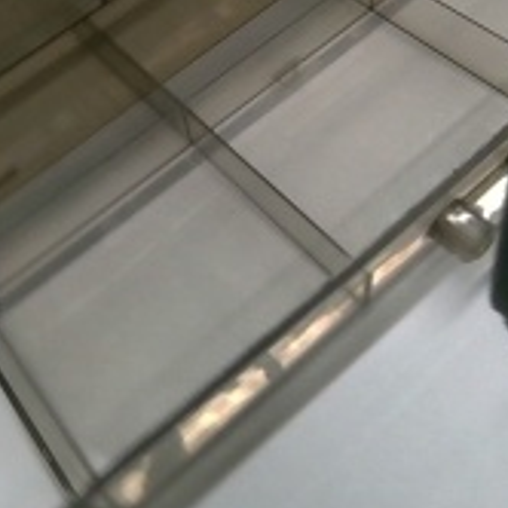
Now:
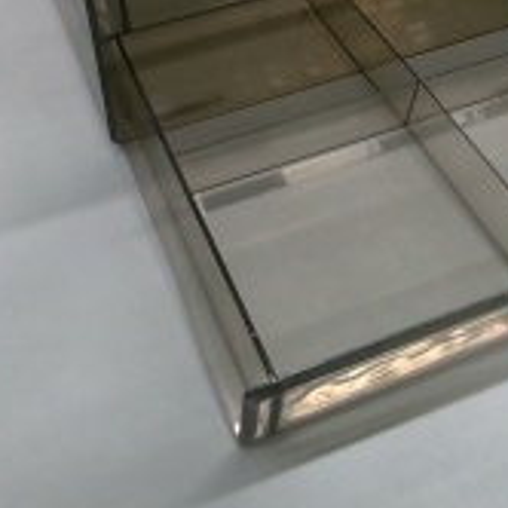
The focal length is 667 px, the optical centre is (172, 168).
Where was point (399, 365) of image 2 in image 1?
[221, 408]
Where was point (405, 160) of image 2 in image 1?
[201, 178]
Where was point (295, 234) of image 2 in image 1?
[109, 294]
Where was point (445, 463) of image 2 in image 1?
[285, 490]
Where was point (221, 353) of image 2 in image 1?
[60, 448]
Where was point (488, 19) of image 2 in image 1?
[255, 0]
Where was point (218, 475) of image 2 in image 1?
out of view
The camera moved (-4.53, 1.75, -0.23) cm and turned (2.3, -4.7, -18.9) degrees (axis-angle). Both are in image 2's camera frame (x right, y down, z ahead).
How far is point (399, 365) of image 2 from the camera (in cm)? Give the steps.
In image 1: (221, 408)
Lens distortion: small
With the camera's turn undone = (221, 408) rotated by (-2.3, 4.7, 18.9) degrees = (190, 451)
Parallax in x = 190 - 399 = -209 px
Pixels from centre = 190 - 172 = 18 px
Depth = (focal length * move right - pixels from centre * move ahead) / parallax = (667 * (-4.53) - 18 * (-0.23)) / (-209) = (-3021.51 - (-4.14)) / (-209) = -3017.37 / (-209) = 14.4 cm
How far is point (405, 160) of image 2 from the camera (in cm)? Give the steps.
In image 1: (201, 178)
Lens distortion: small
With the camera's turn undone = (201, 178) rotated by (-2.3, 4.7, 18.9) degrees = (246, 222)
Parallax in x = 246 - 405 = -159 px
Pixels from centre = 246 - 172 = 74 px
Depth = (focal length * move right - pixels from centre * move ahead) / parallax = (667 * (-4.53) - 74 * (-0.23)) / (-159) = (-3021.51 - (-17.02)) / (-159) = -3004.49 / (-159) = 18.9 cm
